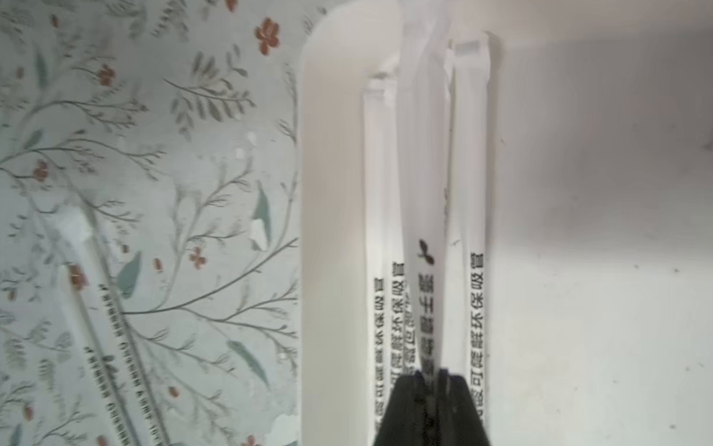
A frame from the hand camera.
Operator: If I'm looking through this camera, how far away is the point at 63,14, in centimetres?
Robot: 29.4 centimetres
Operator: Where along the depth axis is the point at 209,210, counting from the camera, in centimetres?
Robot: 24.7 centimetres
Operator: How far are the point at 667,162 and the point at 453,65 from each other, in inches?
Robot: 3.5 inches
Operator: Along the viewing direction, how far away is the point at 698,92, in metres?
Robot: 0.117 metres
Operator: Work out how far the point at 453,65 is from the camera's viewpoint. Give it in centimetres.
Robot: 15.8 centimetres
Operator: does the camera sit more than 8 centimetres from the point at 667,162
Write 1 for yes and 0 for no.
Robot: 1
